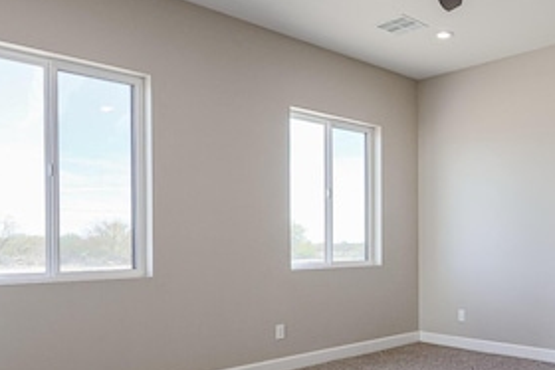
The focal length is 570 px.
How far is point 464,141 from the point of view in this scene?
18.7 feet

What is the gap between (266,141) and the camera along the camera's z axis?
16.6ft

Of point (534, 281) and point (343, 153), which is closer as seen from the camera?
point (534, 281)

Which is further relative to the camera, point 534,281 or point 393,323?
point 393,323

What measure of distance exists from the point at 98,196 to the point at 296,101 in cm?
191

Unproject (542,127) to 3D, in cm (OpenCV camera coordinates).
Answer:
(246, -55, 498)

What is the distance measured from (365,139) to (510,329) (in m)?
2.46

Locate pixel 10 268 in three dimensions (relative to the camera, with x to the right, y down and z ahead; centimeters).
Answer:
(-157, 54, 391)

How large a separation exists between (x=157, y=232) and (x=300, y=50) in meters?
2.15

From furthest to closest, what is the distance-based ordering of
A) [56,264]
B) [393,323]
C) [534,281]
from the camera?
[393,323] > [534,281] > [56,264]

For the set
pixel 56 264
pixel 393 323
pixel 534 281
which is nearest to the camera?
pixel 56 264

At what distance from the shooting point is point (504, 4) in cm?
418

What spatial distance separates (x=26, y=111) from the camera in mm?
4078

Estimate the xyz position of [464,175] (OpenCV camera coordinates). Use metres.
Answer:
(1.96, -0.11, 5.69)

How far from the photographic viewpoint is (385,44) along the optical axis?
17.4 ft

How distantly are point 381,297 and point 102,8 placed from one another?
3.50 meters

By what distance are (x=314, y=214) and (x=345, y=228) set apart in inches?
17.3

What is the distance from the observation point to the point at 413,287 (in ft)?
19.8

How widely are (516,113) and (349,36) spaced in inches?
68.2

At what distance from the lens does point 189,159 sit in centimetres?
461

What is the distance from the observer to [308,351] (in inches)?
201

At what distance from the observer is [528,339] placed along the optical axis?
192 inches

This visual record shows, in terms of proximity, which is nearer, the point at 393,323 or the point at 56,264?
the point at 56,264
